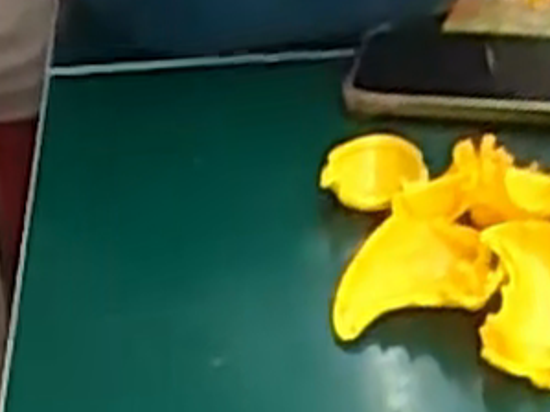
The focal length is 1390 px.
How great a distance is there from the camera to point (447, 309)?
1.525 feet

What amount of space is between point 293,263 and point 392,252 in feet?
0.118

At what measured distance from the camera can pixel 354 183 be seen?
525 mm

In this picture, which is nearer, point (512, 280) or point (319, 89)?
point (512, 280)

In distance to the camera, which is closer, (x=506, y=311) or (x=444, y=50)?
(x=506, y=311)

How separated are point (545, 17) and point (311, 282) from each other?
0.254 m

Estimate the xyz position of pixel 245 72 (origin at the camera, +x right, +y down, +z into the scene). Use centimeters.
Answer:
(-1.4, -6.3, 64.9)

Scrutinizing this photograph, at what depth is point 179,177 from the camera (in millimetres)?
548

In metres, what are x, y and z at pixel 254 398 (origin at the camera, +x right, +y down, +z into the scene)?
(-0.006, 0.059, 0.434)

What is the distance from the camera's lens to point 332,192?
20.65 inches

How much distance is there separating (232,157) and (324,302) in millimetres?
109

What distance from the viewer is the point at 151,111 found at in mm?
609

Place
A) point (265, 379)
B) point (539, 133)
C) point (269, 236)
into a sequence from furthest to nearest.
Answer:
point (539, 133)
point (269, 236)
point (265, 379)

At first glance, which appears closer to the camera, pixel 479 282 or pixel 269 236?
pixel 479 282

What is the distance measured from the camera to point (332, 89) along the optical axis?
61.2cm

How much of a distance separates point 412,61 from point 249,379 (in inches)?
9.66

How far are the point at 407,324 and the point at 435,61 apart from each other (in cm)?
20.8

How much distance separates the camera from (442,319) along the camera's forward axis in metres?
0.470

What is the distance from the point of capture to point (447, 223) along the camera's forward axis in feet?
1.615

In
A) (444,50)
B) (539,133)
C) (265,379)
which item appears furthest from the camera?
(444,50)

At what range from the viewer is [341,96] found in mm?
595

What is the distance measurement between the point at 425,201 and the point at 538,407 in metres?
0.088

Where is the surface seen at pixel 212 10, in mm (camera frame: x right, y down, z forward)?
(-29, -92, 645)
